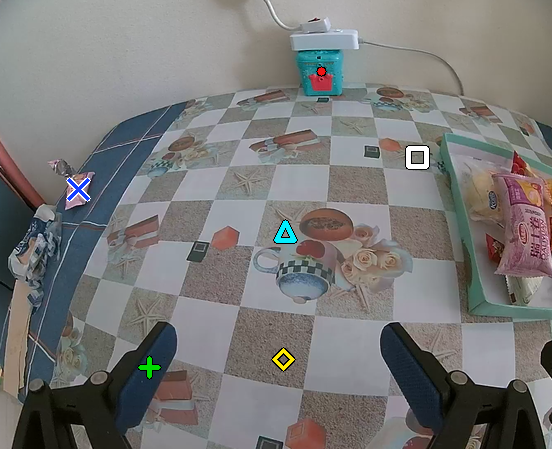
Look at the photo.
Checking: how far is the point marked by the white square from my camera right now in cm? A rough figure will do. The point marked by the white square lies at roughly 29 cm from the camera.
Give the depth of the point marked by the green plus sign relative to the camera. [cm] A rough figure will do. The camera sees the point marked by the green plus sign at a depth of 7 cm.
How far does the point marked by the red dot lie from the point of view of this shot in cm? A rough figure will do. The point marked by the red dot lies at roughly 38 cm from the camera.
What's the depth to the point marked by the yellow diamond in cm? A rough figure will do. In this image, the depth of the point marked by the yellow diamond is roughly 18 cm.
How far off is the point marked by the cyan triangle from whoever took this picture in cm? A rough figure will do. In camera coordinates, the point marked by the cyan triangle has a depth of 25 cm.
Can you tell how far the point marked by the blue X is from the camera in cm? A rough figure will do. In camera coordinates, the point marked by the blue X has a depth of 37 cm.
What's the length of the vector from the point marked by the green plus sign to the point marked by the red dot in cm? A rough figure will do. The direct distance between the point marked by the green plus sign and the point marked by the red dot works out to 46 cm.
